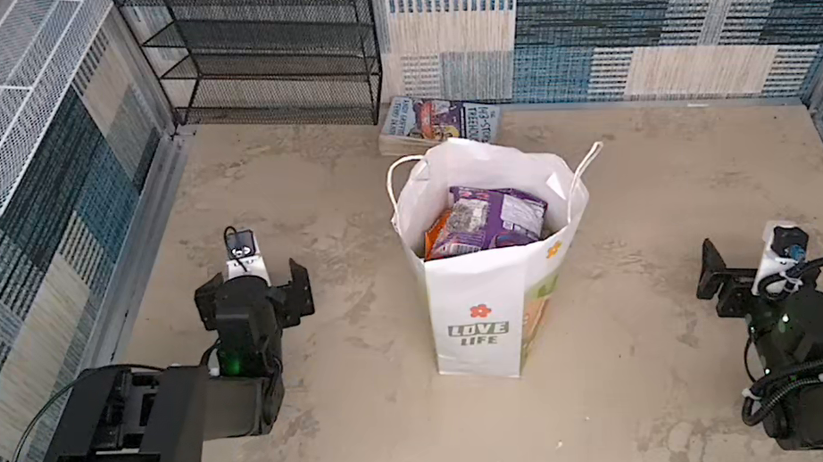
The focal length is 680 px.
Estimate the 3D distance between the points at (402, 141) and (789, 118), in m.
0.713
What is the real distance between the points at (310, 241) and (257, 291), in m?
0.317
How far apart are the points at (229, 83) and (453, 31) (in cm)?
41.3
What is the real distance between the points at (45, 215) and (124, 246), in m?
0.214
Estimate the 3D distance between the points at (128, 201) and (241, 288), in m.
0.509
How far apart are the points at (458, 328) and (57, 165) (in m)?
0.603
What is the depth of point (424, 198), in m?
0.850
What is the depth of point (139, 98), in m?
1.186
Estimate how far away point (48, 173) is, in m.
0.917
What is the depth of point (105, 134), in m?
1.070
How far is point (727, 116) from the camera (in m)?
1.233
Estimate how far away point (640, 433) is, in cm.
86.9
